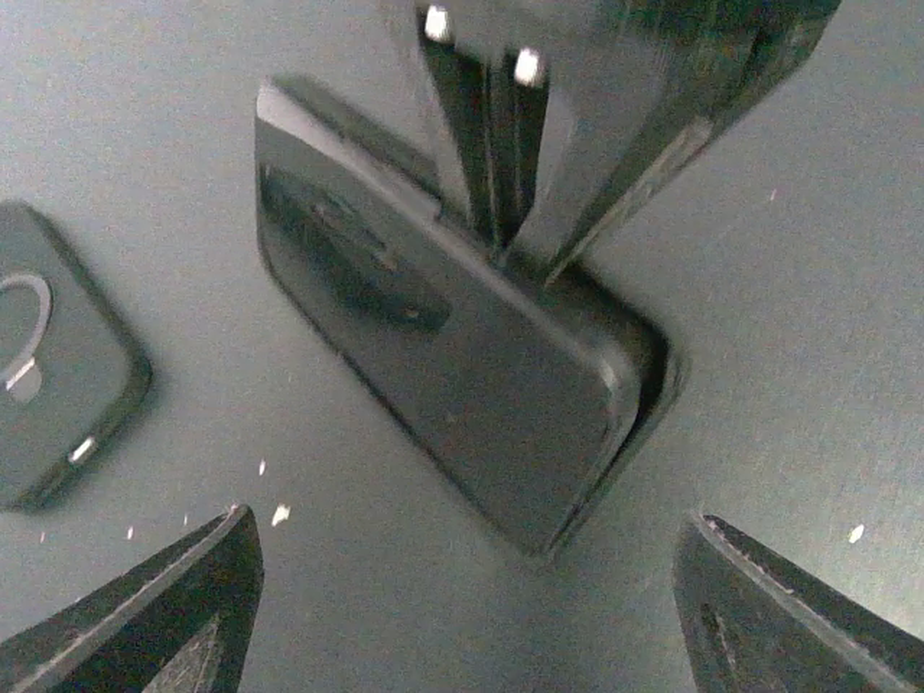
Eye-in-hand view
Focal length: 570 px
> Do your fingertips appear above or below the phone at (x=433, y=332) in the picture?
below
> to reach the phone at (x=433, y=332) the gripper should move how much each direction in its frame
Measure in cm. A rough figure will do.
left by 1 cm, up by 1 cm, forward by 6 cm
